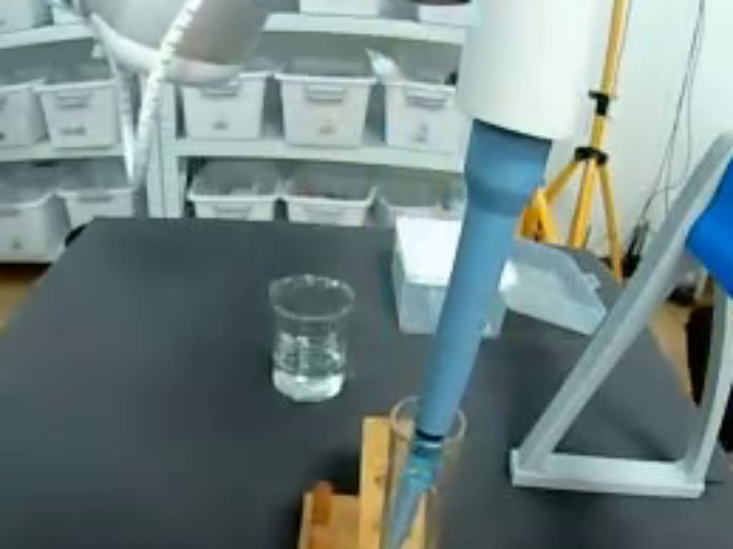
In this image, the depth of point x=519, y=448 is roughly 43.9 centimeters.
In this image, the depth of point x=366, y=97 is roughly 176.8 centimeters.
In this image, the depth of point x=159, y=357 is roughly 50.1 centimeters.
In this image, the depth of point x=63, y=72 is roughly 187.0 centimeters.
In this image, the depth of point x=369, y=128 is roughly 194.6 centimeters.
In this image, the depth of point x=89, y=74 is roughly 180.2 centimeters.
